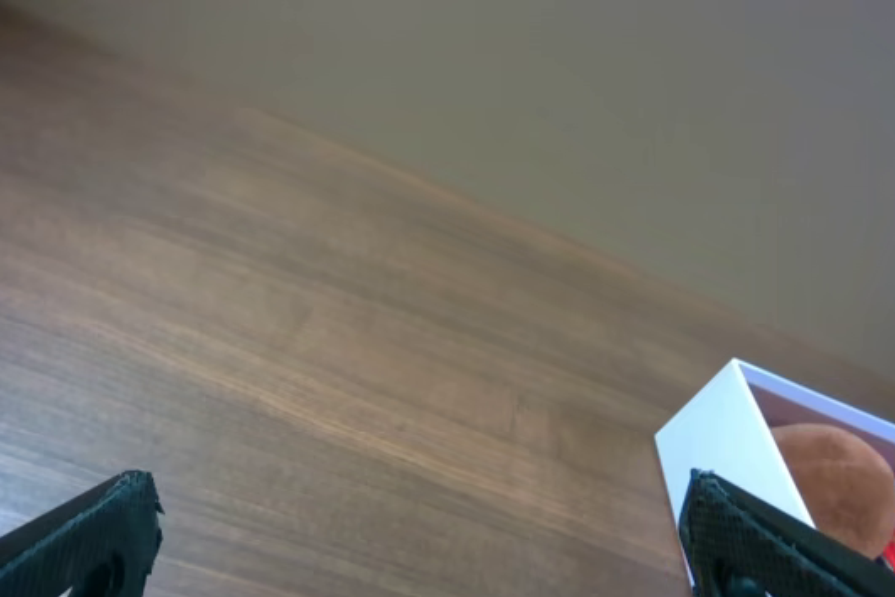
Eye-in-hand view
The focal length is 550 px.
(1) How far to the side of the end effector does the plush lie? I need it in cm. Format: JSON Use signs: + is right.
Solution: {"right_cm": 26.1}
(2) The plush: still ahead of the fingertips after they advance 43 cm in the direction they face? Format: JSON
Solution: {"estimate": false}
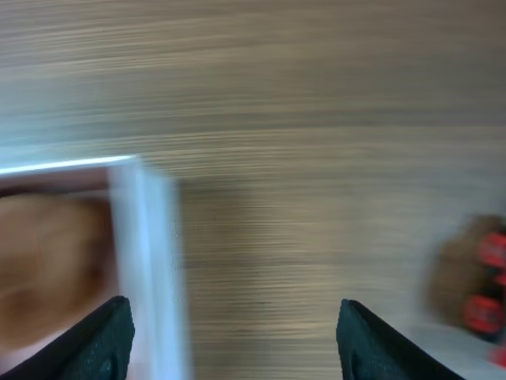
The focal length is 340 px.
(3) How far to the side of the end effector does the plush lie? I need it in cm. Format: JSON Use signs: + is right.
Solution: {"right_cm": -12.7}
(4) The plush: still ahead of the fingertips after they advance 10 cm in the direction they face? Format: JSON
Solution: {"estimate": false}
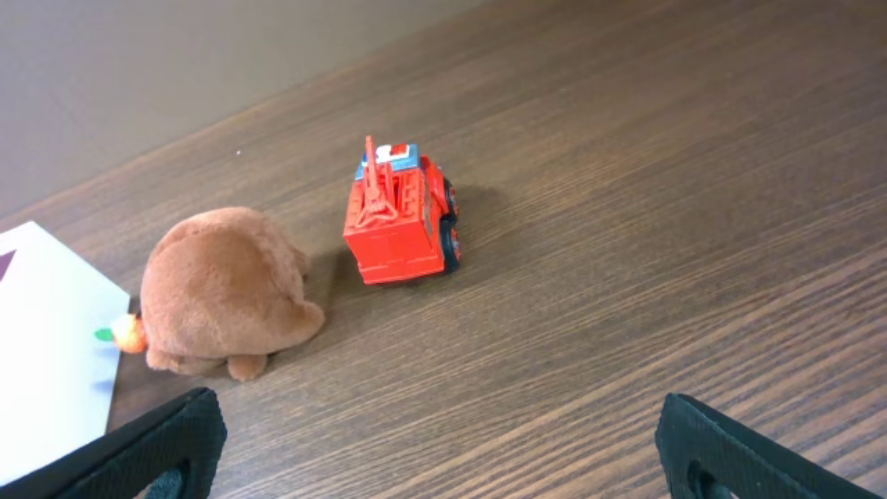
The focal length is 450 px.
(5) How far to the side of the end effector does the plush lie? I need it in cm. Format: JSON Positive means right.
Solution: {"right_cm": -11.6}
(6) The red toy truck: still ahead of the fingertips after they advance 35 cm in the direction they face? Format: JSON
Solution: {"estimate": false}
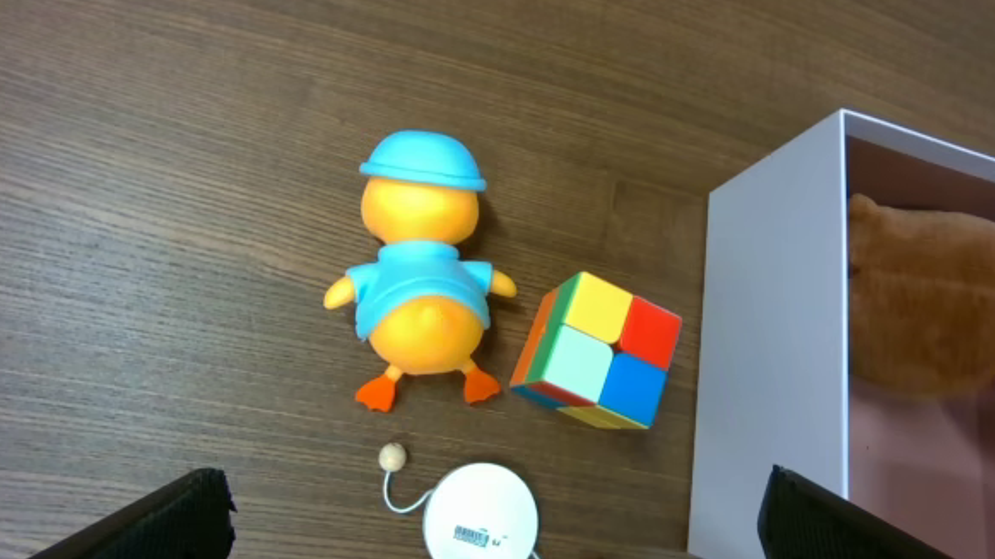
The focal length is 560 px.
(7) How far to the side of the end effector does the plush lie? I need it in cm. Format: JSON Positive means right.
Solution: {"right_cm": 20.9}
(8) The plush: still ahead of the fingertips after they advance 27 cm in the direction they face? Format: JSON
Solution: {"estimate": false}
